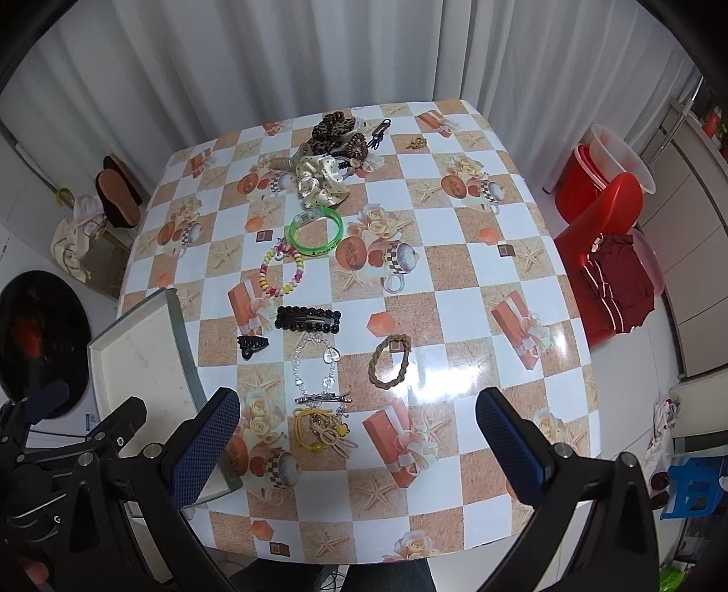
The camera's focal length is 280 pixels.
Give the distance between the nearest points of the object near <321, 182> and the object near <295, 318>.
14.7 cm
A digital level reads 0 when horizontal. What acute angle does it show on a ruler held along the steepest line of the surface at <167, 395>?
3 deg
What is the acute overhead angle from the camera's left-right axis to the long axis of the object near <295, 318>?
6 deg
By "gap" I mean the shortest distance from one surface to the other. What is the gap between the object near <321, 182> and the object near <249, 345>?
19.5 cm
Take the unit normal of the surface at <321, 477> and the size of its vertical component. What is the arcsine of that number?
90 deg
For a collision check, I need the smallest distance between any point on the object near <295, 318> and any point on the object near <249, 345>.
2.0 cm
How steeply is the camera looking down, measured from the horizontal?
67 deg
